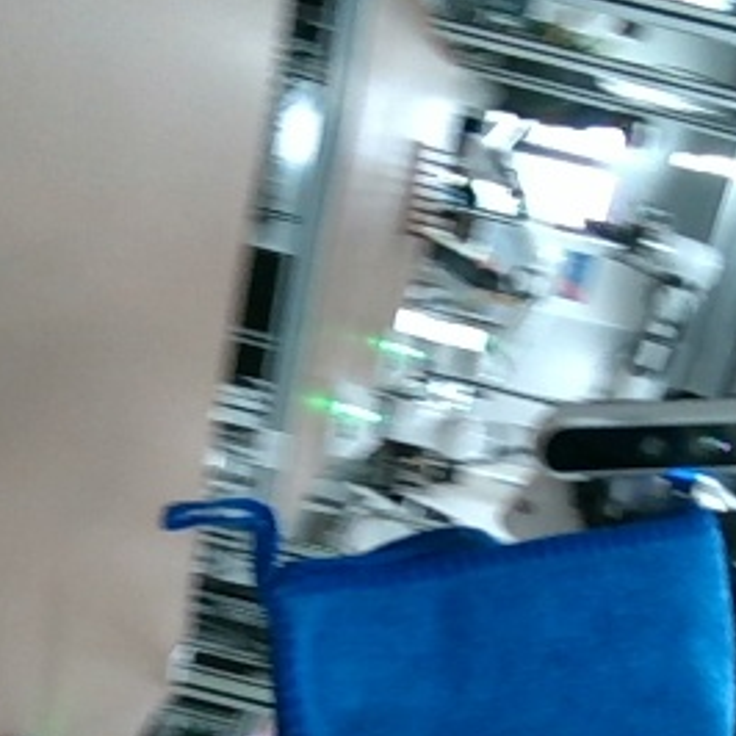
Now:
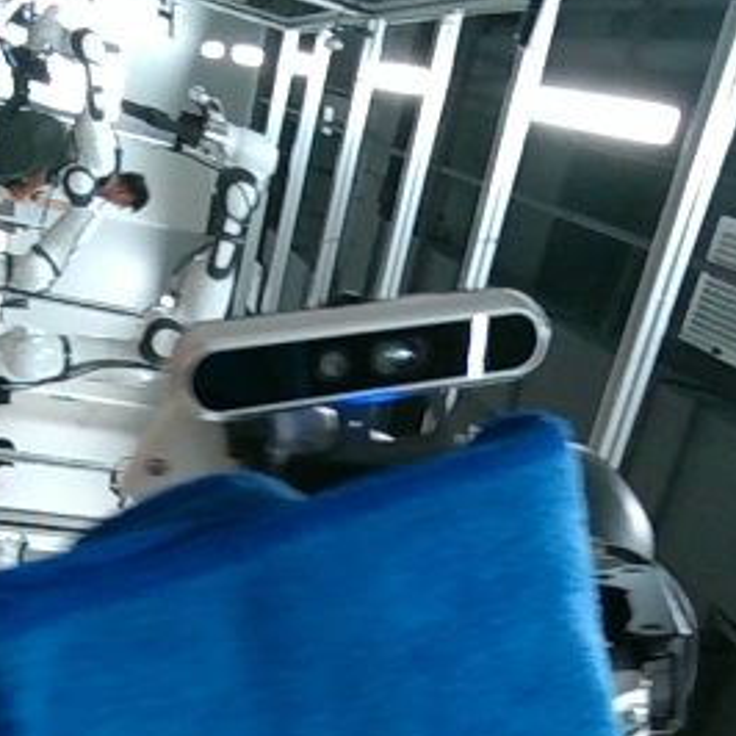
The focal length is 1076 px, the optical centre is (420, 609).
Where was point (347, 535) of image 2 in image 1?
moved
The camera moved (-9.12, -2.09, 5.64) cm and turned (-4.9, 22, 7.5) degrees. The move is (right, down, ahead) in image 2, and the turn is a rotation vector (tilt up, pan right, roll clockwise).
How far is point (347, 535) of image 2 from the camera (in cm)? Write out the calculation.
In image 1: it moved, so can't triangulate
Depth ≈ 13.7 cm
